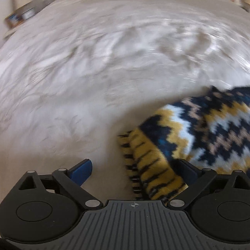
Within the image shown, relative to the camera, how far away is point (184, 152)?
13.8 cm

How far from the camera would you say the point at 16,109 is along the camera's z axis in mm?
199

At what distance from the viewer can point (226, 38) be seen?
0.989 ft

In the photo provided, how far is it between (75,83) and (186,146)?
185mm

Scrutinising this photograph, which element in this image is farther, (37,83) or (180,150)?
(37,83)

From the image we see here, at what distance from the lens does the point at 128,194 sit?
0.446ft

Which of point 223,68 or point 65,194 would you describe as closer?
point 65,194

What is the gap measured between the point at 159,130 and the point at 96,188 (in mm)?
89

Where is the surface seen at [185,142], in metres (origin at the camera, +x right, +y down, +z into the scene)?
(0.063, 0.019, 0.140)

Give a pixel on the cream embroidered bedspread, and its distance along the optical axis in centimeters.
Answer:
(78, 86), 21.0 centimeters

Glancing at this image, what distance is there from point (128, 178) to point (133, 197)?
21 mm

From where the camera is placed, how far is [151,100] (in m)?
0.189

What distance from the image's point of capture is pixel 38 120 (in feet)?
0.603

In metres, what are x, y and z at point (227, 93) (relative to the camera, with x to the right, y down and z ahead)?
(0.146, -0.047, 0.165)

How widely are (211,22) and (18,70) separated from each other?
656 mm

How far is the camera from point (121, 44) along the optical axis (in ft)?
0.881

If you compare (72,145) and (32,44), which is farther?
(32,44)

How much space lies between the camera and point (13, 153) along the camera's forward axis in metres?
0.160
